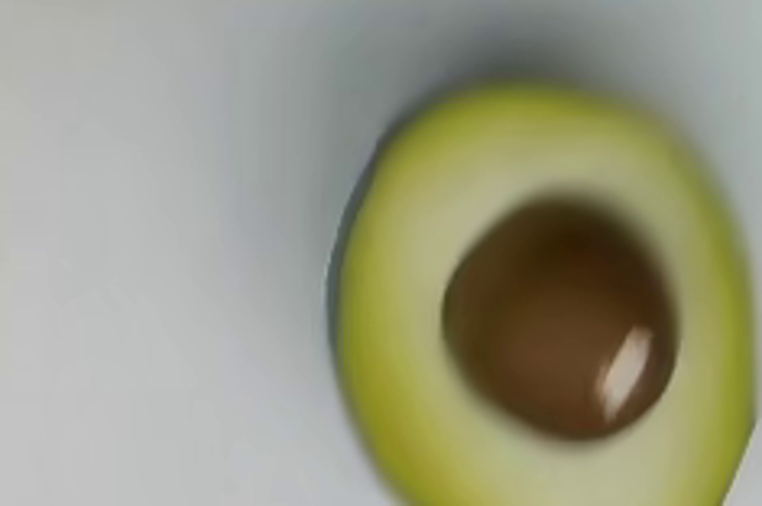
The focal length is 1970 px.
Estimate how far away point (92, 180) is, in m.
0.31
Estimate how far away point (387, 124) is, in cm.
31.4
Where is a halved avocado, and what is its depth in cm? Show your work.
Pixel: (546, 335)
Endpoints: (338, 345), (753, 345)
Size in pixels = 753 - 338 = 415 px
True size ≈ 6.5 cm
Depth = focal length · true size / size in pixels = 1970 · 6.5 / 415 = 30.9 cm
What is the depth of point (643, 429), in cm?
29.5
